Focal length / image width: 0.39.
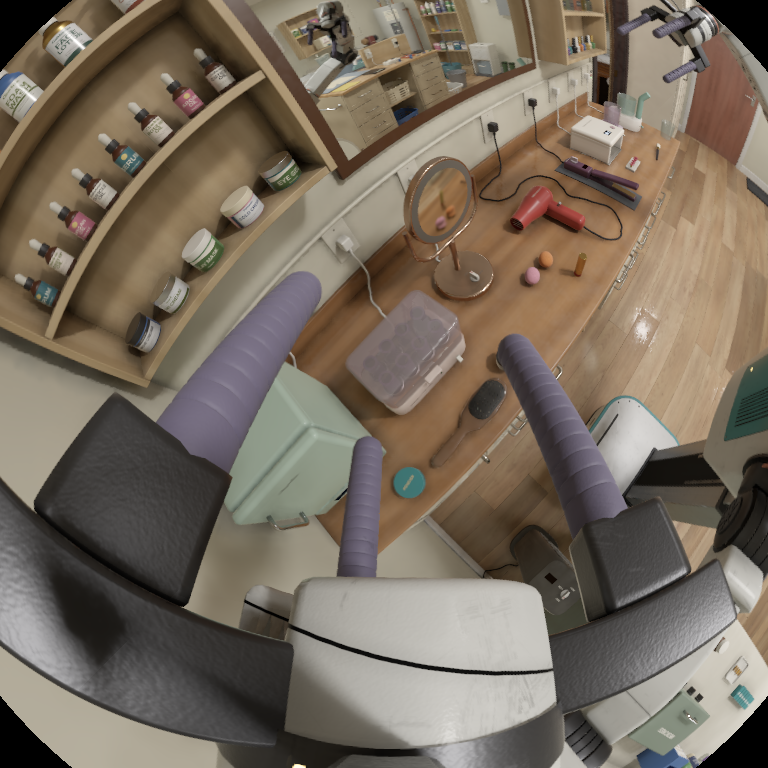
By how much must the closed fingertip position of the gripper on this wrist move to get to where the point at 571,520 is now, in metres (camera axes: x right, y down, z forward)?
(0.042, 0.044, -0.081)

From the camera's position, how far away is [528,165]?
766 millimetres

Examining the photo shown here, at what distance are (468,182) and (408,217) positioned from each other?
6.90 inches

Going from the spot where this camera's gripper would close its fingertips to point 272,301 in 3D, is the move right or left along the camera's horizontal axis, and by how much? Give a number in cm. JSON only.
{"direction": "left", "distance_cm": 3.8}

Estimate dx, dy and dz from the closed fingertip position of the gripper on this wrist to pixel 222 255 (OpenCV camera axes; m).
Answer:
(-0.278, -0.207, 0.278)

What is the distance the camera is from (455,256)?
656 millimetres

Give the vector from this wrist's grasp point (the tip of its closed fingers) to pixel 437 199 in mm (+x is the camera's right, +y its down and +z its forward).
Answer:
(95, -340, 343)

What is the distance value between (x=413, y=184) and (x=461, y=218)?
0.588 feet

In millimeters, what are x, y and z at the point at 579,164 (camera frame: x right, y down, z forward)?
(661, -742, 658)

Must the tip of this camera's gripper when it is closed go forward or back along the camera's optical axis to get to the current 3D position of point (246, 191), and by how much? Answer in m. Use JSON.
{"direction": "forward", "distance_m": 0.233}

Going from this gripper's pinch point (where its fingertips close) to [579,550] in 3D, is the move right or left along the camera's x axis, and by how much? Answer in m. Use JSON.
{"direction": "right", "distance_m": 0.042}

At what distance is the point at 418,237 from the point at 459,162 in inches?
7.00

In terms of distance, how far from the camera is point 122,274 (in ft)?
1.17

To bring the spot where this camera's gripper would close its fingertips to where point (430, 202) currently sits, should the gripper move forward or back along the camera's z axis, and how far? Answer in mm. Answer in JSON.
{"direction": "forward", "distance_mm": 338}

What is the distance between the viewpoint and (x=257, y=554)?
0.42m

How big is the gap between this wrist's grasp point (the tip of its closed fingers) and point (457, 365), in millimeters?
547

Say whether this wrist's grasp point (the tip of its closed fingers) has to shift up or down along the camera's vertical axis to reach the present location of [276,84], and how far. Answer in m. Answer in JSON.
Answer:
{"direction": "up", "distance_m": 0.408}

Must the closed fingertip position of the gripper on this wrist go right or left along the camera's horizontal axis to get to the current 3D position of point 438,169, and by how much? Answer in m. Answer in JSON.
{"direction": "right", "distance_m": 0.091}

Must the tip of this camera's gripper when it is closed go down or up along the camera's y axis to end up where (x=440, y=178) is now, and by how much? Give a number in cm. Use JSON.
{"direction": "up", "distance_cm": 36.6}

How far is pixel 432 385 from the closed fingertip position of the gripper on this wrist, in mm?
524
